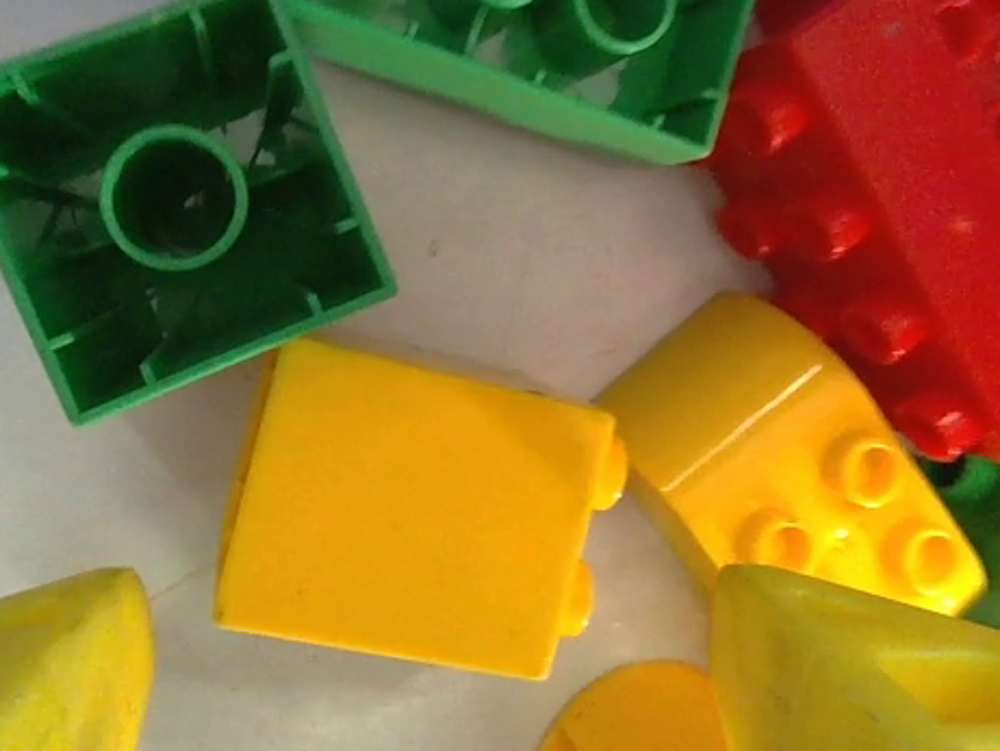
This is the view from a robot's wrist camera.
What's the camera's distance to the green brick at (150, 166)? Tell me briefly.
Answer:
Close to 8.8 cm.
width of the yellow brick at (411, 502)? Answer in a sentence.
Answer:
It's about 3.9 cm across.
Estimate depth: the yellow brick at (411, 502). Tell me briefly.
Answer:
9.2 cm or so.
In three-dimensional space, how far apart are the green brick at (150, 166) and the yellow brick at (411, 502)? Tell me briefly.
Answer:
Approximately 4.5 cm.
